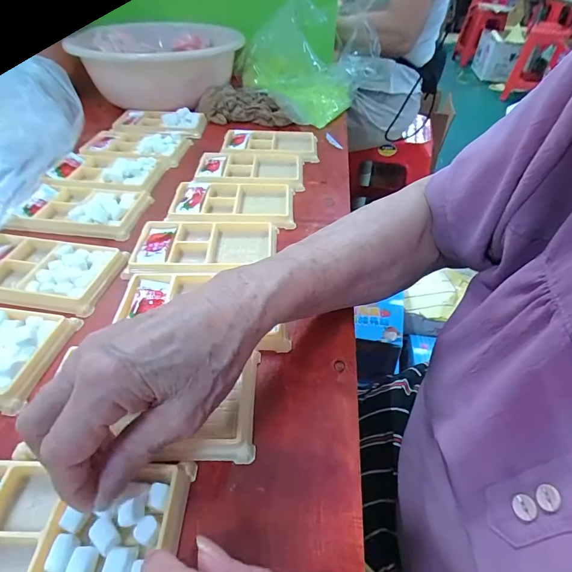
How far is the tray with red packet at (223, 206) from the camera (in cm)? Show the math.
Endpoints: (173, 198), (293, 208)
Real size ≈ 13.3 cm
Apparent size = √((293 - 173)² + (208 - 198)²) = 120 px
Focal length ≈ 370 px
Depth = focal length · real size / apparent size = 370 · 13.3 / 120 = 41.0 cm
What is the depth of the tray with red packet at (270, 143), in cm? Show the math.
Endpoints: (223, 141), (317, 148)
Real size ≈ 13.6 cm
Apparent size = √((317 - 223)² + (148 - 141)²) = 94 px
Depth = focal length · real size / apparent size = 370 · 13.6 / 94 = 53.5 cm
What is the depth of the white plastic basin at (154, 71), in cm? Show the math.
Endpoints: (62, 45), (244, 45)
Real size ≈ 30.5 cm
Apparent size = 244 - 62 = 182 px
Depth = focal length · real size / apparent size = 370 · 30.5 / 182 = 62.0 cm
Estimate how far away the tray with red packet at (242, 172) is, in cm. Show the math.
Endpoints: (199, 162), (303, 174)
Real size ≈ 13.3 cm
Apparent size = √((303 - 199)² + (174 - 162)²) = 105 px
Depth = focal length · real size / apparent size = 370 · 13.3 / 105 = 46.9 cm
